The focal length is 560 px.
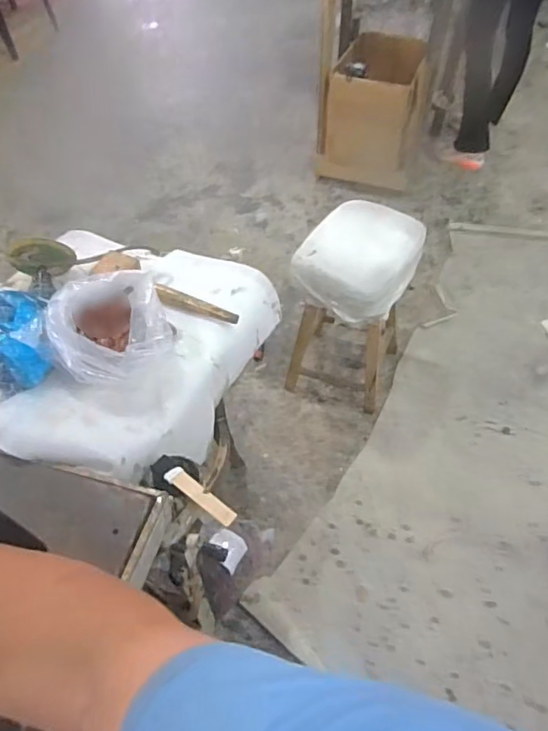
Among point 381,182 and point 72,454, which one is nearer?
point 72,454

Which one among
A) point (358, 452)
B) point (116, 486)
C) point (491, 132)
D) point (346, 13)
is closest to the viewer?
point (116, 486)

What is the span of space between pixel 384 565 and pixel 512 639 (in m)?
0.329

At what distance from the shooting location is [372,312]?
1.306 m

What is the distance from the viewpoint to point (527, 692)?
123.9 cm

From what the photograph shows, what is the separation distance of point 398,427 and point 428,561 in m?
0.389

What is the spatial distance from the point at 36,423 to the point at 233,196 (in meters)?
1.825

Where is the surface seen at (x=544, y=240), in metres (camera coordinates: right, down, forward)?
(1.005, -0.465, 2.074)

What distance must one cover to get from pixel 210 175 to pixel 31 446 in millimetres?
2096

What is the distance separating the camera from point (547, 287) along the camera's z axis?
79.43 inches

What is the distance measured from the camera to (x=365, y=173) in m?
2.327

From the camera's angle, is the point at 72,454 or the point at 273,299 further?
the point at 273,299

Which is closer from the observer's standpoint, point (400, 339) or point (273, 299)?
point (273, 299)

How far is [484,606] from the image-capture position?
1.377 meters

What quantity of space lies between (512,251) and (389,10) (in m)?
1.103

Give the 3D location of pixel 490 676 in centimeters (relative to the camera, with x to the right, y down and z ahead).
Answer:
(48.6, 70.1, 125.7)

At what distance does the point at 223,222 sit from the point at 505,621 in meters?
1.716

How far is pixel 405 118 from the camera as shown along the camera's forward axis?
2.166 m

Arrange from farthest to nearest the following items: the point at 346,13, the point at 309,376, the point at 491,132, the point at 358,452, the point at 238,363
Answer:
1. the point at 491,132
2. the point at 346,13
3. the point at 309,376
4. the point at 358,452
5. the point at 238,363

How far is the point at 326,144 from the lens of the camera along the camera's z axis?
2280 mm

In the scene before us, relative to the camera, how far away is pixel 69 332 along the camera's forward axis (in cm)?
85.2

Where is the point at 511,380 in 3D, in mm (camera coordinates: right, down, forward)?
(775, 48, 1824)

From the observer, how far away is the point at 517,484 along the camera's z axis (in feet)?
4.947
